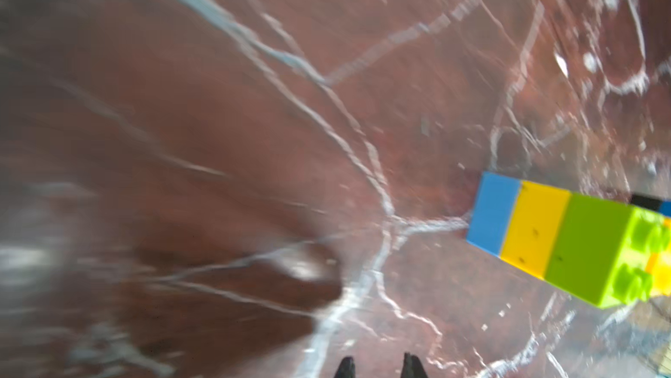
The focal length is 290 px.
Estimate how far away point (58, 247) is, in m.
0.06
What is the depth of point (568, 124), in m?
0.16
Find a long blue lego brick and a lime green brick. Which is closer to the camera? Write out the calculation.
Long blue lego brick: pixel (498, 190), depth ≈ 12.6 cm
Lime green brick: pixel (610, 235), depth ≈ 9.1 cm
Depths: 9.1 < 12.6
Closer to the camera: lime green brick
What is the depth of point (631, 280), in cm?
9.4
